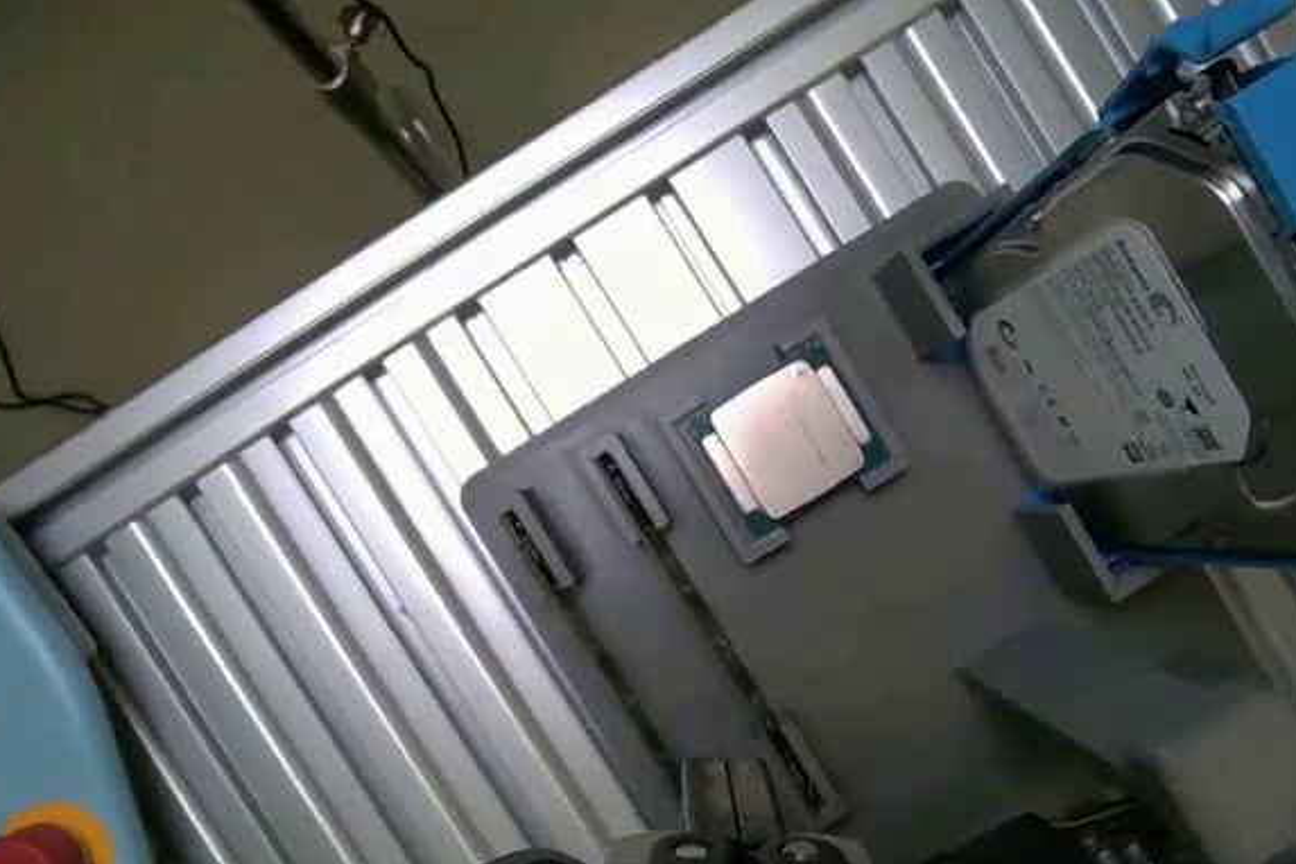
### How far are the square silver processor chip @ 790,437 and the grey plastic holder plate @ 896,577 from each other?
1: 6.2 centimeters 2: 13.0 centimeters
1

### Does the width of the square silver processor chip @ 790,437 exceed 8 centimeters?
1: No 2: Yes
1

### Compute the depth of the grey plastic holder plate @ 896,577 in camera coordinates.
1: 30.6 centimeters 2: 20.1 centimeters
1

